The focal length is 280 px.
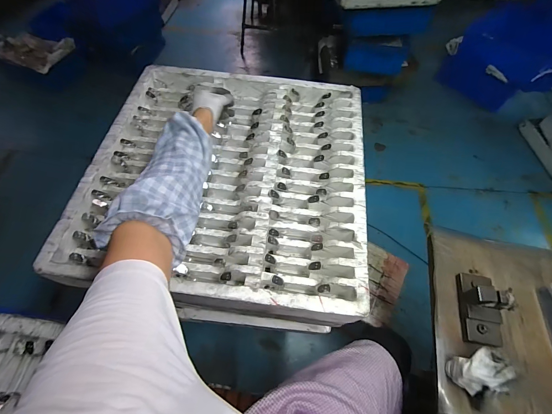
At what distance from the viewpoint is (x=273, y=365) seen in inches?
47.25

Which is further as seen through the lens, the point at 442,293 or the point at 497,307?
the point at 442,293

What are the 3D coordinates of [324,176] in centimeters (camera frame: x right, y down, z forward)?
(9.8, -6.3, 57.4)

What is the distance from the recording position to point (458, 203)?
166.6cm

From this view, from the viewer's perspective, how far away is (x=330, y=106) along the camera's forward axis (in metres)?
0.686

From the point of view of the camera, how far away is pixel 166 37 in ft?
7.381

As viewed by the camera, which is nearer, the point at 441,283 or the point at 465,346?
the point at 465,346

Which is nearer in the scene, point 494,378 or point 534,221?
point 494,378

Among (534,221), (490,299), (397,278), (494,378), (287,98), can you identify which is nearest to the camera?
(494,378)

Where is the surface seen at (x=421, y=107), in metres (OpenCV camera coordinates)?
(0.973, -0.666, 1.871)

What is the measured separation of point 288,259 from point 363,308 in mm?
145

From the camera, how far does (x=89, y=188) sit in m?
0.532

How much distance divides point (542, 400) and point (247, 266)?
577 mm

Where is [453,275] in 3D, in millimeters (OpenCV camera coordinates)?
(381, 148, 602)

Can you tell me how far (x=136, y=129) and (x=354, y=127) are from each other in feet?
1.625

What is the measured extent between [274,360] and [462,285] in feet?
2.939

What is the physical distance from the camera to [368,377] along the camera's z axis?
58.8cm

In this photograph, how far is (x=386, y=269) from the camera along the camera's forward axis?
1022mm

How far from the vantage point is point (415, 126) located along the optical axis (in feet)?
6.330

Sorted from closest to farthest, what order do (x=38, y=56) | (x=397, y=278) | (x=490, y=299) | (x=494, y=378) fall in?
1. (x=494, y=378)
2. (x=490, y=299)
3. (x=397, y=278)
4. (x=38, y=56)

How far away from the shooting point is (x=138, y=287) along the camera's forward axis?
255 mm

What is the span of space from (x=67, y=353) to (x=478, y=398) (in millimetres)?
616

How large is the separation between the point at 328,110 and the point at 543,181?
1863 millimetres
